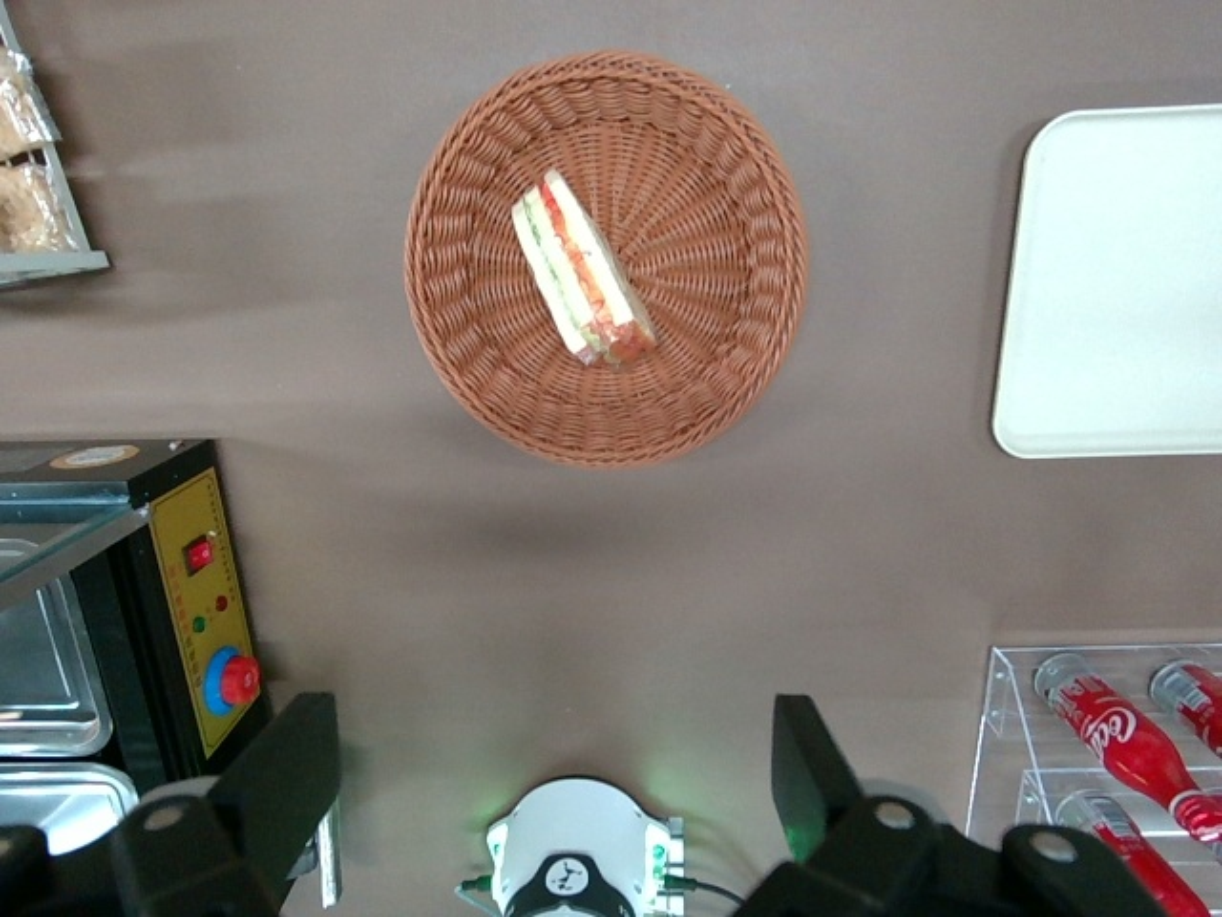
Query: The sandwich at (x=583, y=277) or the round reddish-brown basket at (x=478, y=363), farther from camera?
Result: the round reddish-brown basket
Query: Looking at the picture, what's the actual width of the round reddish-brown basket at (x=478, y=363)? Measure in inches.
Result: approx. 11.5 in
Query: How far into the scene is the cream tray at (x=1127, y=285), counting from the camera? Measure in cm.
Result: approx. 57.8 cm
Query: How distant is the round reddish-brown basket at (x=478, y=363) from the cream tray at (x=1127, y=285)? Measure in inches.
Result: approx. 20.3 in
